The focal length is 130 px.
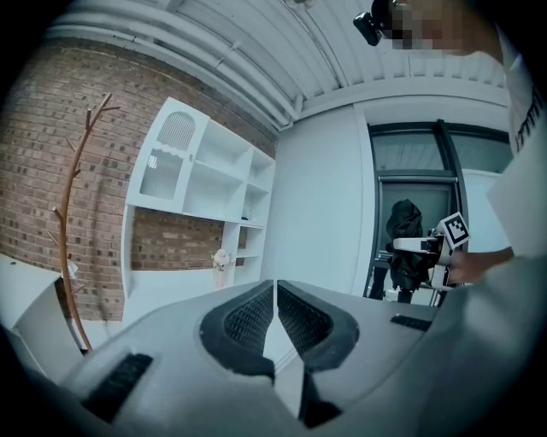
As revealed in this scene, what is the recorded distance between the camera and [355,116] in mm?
1030

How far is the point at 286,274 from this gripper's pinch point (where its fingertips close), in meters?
1.308

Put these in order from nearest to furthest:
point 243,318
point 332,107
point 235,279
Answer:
point 243,318, point 235,279, point 332,107

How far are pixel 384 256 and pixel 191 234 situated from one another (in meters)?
1.712

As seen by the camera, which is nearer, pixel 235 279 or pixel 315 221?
pixel 235 279

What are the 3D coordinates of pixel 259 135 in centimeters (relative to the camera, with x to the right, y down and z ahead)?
(-18.7, -104.7, 146.1)

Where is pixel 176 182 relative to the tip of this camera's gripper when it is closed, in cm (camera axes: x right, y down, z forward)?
(-54.4, -25.1, 48.9)

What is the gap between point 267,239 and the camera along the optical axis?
1.548m

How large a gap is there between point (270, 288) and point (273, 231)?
55.92 inches

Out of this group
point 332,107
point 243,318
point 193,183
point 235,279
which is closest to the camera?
point 243,318

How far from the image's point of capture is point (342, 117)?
1.149 meters

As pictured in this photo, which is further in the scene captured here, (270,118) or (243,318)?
(270,118)

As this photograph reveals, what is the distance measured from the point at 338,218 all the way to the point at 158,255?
1.471 metres

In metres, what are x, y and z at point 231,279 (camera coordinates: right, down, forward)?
(-0.328, 0.471, 0.906)

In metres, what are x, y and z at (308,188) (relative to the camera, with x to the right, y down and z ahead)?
(0.359, -0.310, 1.293)

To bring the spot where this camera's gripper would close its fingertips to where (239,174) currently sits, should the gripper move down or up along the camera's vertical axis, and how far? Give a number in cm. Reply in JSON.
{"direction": "up", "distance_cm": 41.3}

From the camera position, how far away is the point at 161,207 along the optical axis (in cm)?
53.5

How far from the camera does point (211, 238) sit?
1.081m

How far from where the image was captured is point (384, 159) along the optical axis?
1199mm

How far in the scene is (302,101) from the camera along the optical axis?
4.521 feet

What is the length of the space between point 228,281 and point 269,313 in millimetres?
973

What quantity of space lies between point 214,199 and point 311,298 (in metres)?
1.088

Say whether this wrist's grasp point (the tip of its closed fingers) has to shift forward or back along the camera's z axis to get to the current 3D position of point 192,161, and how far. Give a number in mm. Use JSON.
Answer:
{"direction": "forward", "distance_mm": 527}

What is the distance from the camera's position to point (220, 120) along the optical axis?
105.3cm

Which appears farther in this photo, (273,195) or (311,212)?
(273,195)

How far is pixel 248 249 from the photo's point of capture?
48.53 inches

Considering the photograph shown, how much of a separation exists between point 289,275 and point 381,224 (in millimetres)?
1054
